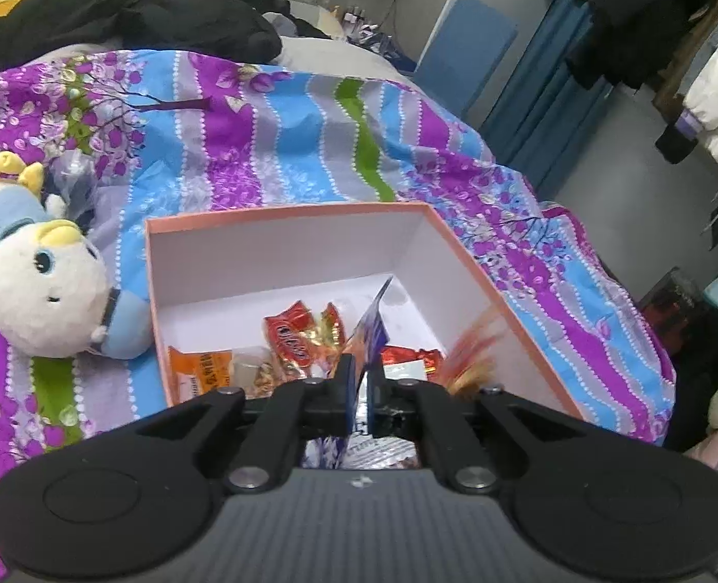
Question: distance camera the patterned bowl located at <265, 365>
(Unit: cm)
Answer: I don't see a patterned bowl.

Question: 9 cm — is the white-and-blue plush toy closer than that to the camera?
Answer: No.

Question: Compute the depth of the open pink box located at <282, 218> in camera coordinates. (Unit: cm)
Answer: About 35.3 cm.

